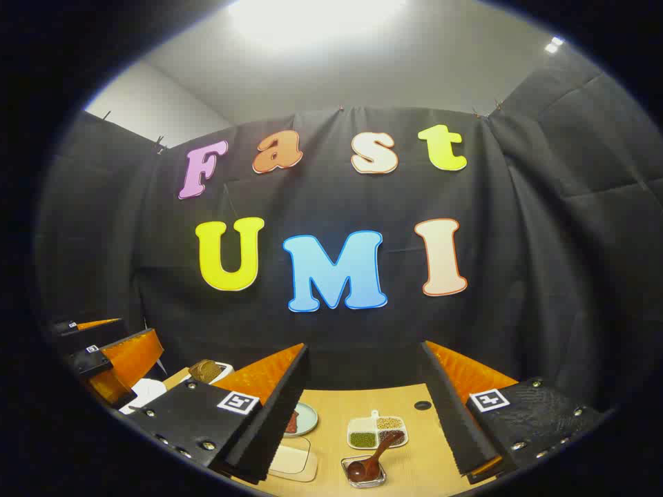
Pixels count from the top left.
**Question:** Say whether the point at (438, 129) sits closer to the lens than the point at (507, 181) does. Write 1 for yes and 0 for no.
**Answer:** 0

**Question:** Estimate depth: the point at (213, 193). I need it in mm.
**Answer:** roughly 842 mm

**Question:** How far away does the point at (513, 351) sit from the point where this was shot? I need it in mm.
**Answer:** roughly 524 mm

